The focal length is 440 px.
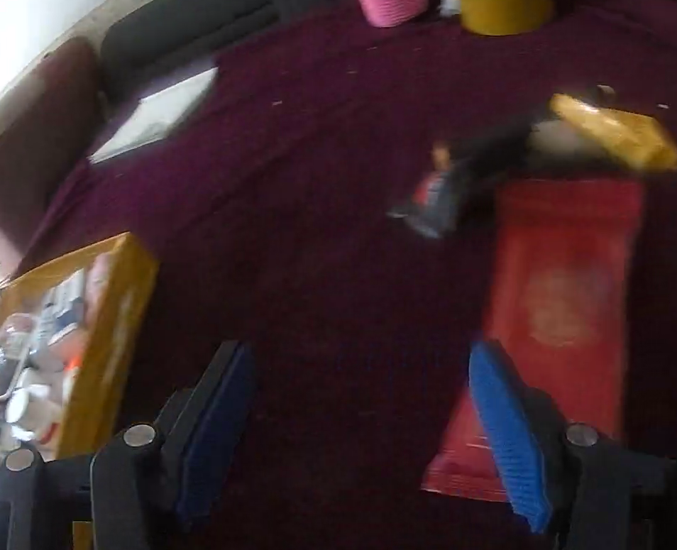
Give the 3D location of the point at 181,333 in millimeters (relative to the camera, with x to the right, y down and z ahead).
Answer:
(-107, 41, 282)

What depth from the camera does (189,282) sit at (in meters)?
0.312

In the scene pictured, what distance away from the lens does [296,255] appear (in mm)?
284

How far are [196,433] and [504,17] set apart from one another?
43.6 centimetres

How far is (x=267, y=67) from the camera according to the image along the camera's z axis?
0.524 metres

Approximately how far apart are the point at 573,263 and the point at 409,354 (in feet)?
0.291

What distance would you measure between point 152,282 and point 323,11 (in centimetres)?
51.2

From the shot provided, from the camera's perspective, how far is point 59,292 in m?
0.327

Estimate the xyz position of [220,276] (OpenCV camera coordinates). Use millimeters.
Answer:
(-84, 2, 302)

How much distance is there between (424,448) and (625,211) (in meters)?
0.147

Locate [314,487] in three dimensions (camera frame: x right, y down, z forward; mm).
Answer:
(-12, 98, 185)

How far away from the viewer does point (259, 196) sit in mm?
345

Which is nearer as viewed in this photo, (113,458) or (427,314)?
(113,458)

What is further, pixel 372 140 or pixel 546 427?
pixel 372 140

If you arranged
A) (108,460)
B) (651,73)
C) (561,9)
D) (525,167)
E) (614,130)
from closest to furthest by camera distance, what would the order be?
1. (108,460)
2. (614,130)
3. (525,167)
4. (651,73)
5. (561,9)

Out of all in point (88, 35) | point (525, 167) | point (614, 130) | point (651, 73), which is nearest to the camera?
point (614, 130)

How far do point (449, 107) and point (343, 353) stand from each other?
214mm

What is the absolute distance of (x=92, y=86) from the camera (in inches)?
58.89

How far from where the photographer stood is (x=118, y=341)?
0.925 feet

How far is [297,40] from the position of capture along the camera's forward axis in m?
0.548

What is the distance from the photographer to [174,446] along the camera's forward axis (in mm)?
74

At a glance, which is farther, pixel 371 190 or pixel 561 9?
pixel 561 9

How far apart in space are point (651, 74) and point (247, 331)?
355 mm
